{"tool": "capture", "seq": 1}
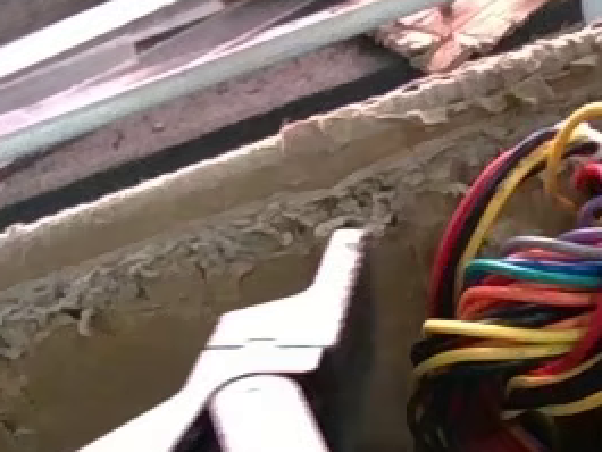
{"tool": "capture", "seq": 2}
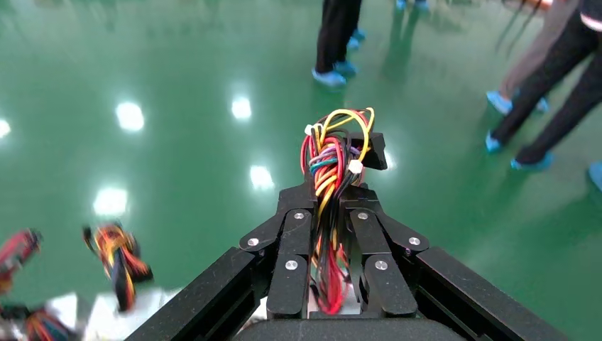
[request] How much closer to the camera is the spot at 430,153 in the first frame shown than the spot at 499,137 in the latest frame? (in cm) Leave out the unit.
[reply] 131.0
